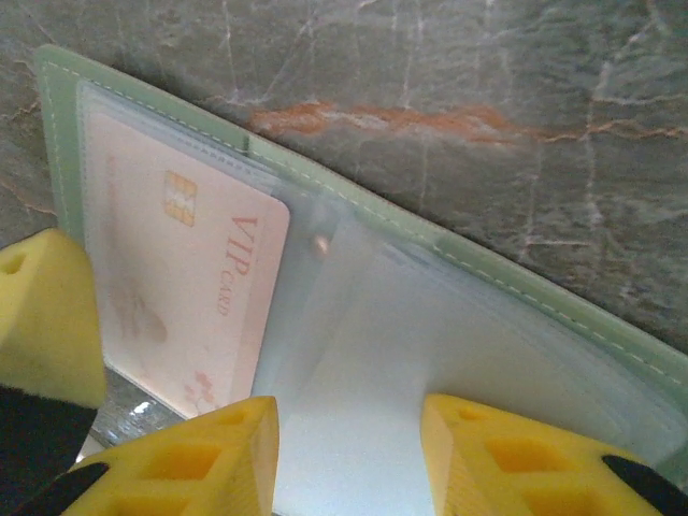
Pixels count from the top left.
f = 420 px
(1) Which piece, left or right, would the gold chip at pixel (180,199) land in if the picture were sliced top to bottom at a point between the gold chip at pixel (180,199) and the wallet at pixel (323,178)?
Solution: left
(2) Does nudging the wallet at pixel (323,178) on its right side, as the camera sees it, move it farther or closer, relative to the gold chip at pixel (180,199)?
Solution: closer
